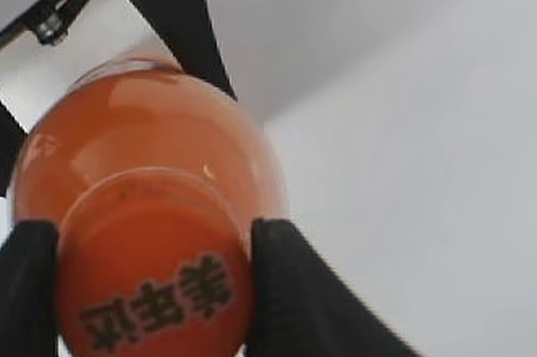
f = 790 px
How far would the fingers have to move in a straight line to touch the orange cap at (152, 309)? 0.9 centimeters.
